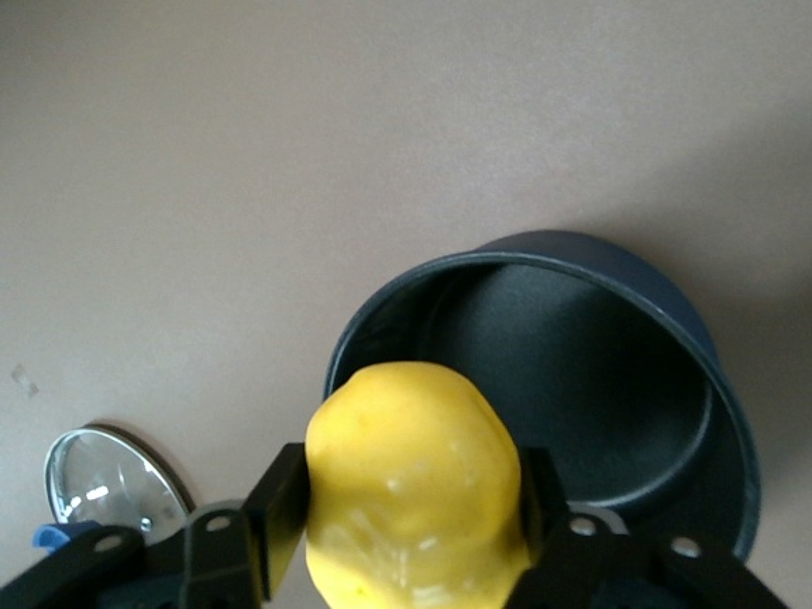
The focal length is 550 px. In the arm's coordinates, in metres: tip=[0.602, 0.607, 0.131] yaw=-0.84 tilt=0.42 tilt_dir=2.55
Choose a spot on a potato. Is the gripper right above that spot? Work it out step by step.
Potato: at (412, 482)
Going straight down, the gripper lands at: (418, 471)
Offset right in the picture ≈ 0.013 m
Offset up in the picture ≈ 0.016 m, after correcting for the viewing angle (in raw pixels, the point is below the landing spot)
Picture right, in the arm's axes = (cos(yaw), sin(yaw)) = (cos(-0.84), sin(-0.84)) = (0.667, -0.745)
Picture up, in the arm's axes = (-sin(yaw), cos(yaw)) = (0.745, 0.667)
Move = offset right · picture right + offset up · picture up = 0.013 · (0.667, -0.745) + 0.016 · (0.745, 0.667) = (0.021, 0.001) m
New position = tip + move = (0.602, 0.607) + (0.021, 0.001) = (0.623, 0.608) m
Distance to move = √(0.021² + 0.001²) = 0.021 m
Lined up (within 0.02 m)? 0.021 ≥ 0.02, so no
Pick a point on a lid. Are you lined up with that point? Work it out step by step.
Lid: at (106, 475)
Going straight down, the gripper lands at: (418, 471)
Offset right in the picture ≈ -0.337 m
Offset up in the picture ≈ -0.152 m
Picture right, in the arm's axes = (cos(yaw), sin(yaw)) = (cos(-0.84), sin(-0.84)) = (0.667, -0.745)
Picture up, in the arm's axes = (-sin(yaw), cos(yaw)) = (0.745, 0.667)
Move = offset right · picture right + offset up · picture up = -0.337 · (0.667, -0.745) + (-0.152) · (0.745, 0.667) = (-0.338, 0.150) m
New position = tip + move = (0.602, 0.607) + (-0.338, 0.150) = (0.264, 0.757) m
Distance to move = √((-0.338)² + 0.150²) = 0.370 m
Lined up (within 0.02 m)? 0.370 ≥ 0.02, so no
